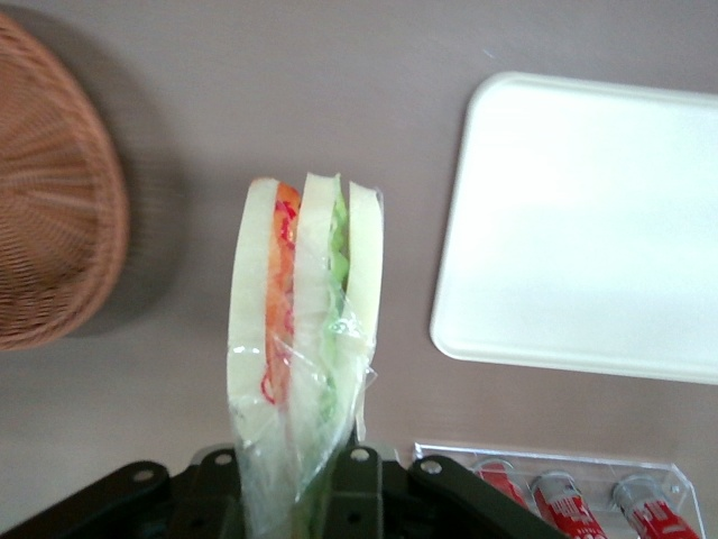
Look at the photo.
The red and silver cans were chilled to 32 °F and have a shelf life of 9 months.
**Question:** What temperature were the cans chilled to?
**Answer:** The cans were chilled to 32 °F.

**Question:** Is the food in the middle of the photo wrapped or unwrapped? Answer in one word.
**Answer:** Wrapped

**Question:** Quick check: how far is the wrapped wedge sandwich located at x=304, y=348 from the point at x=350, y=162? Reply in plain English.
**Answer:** Around 291 mm.

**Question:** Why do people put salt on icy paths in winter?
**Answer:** To melt the ice

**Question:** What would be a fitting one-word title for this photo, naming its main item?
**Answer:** Sandwich

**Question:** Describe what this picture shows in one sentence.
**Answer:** A black gripper is at a plastic-wrapped sandwich on a grey surface, with a wicker basket, a white tray and a clear container of red and silver cans around it.

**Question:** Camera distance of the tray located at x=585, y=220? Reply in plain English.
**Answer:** The tray located at x=585, y=220 sits about 398 mm away.

